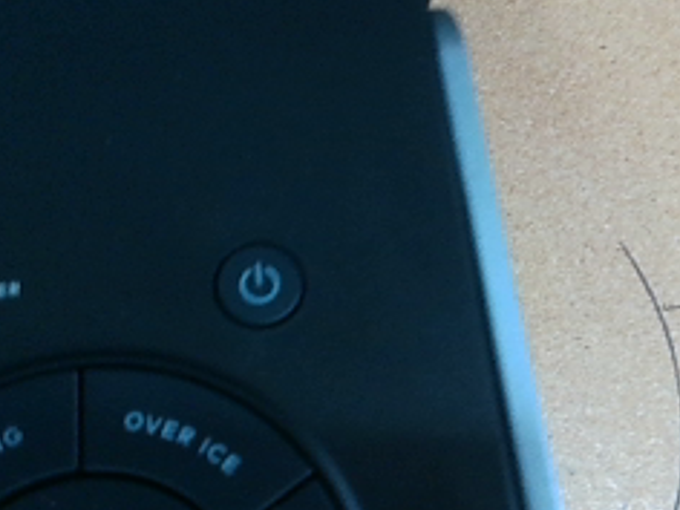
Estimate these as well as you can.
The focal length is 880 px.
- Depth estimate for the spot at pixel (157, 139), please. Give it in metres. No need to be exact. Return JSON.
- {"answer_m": 0.13}
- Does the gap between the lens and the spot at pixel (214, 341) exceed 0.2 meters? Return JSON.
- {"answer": false}
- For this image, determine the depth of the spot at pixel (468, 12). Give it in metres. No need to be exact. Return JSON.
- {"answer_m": 0.50}
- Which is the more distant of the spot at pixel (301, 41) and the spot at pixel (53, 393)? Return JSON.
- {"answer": "spot at pixel (301, 41)"}
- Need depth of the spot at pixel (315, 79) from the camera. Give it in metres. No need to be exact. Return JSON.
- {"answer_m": 0.13}
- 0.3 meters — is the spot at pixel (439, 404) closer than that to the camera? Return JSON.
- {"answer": true}
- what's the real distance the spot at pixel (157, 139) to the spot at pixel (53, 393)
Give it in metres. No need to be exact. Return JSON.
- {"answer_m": 0.04}
